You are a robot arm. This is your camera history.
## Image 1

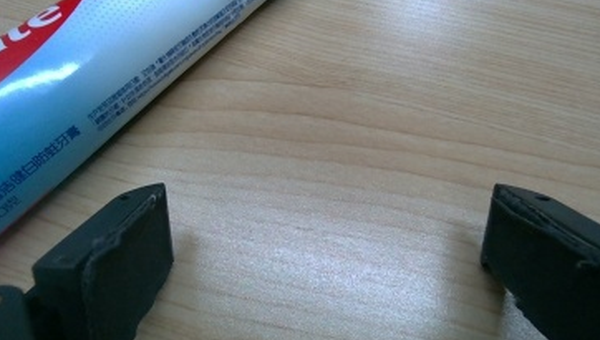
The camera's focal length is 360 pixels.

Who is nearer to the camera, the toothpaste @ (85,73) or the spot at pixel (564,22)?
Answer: The toothpaste @ (85,73), I think.
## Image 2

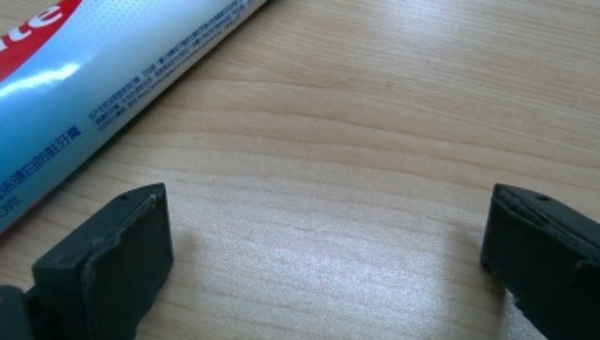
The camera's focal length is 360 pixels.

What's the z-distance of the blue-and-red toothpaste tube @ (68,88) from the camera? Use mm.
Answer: 96 mm.
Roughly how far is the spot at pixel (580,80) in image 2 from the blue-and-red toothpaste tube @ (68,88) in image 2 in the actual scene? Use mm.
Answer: Roughly 172 mm in a straight line.
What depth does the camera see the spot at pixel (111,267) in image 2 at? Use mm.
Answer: About 59 mm.
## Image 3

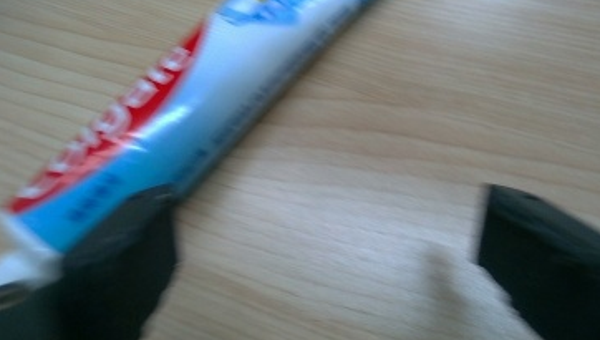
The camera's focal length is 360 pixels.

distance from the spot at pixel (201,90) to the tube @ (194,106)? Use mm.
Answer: That's roughly 7 mm.
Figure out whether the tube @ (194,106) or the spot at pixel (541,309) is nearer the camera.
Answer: That would be the spot at pixel (541,309).
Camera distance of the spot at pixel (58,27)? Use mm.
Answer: 192 mm from the camera.
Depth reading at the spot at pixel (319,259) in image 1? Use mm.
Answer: The spot at pixel (319,259) in image 1 sits about 103 mm away.
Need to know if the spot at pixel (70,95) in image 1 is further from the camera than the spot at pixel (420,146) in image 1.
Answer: No.
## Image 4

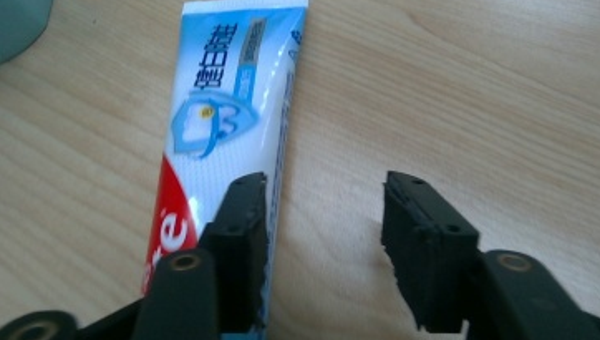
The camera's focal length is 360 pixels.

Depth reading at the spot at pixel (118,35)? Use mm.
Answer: 183 mm or so.
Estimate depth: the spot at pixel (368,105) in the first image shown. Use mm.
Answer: It's 129 mm away.
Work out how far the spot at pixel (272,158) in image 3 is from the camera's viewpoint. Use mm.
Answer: Roughly 145 mm from the viewpoint.
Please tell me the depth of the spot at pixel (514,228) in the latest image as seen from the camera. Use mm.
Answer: Approximately 126 mm.
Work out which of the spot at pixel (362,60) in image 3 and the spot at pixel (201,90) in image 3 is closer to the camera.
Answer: The spot at pixel (201,90) in image 3 is nearer the lens.
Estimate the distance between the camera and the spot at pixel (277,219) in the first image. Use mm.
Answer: Roughly 108 mm.
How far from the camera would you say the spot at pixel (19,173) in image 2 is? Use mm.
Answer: It's 90 mm away.
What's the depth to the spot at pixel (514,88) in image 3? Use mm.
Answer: Approximately 147 mm.
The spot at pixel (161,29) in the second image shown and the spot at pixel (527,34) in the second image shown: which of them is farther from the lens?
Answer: Probably the spot at pixel (527,34) in the second image shown.
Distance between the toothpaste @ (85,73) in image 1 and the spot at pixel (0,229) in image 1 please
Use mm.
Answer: Close to 48 mm.
